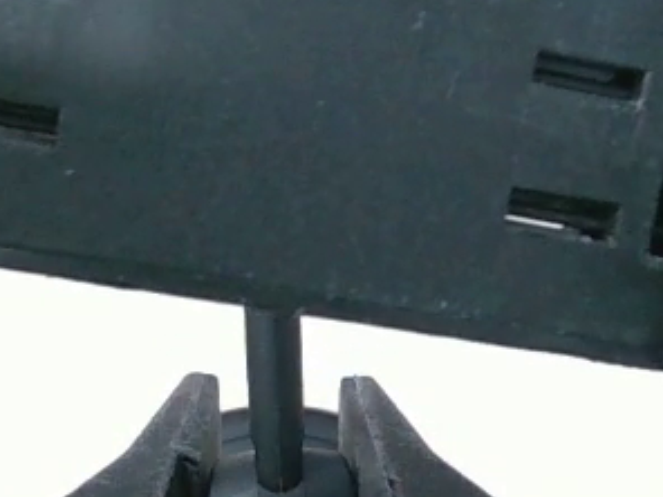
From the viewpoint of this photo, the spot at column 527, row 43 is 0.081 meters away.
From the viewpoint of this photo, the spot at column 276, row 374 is 0.105 meters away.
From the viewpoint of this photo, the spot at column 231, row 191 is 0.079 meters away.
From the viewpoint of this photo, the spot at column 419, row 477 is 0.101 meters away.
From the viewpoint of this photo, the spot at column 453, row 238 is 0.082 meters away.
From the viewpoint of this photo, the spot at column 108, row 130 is 0.077 meters away.
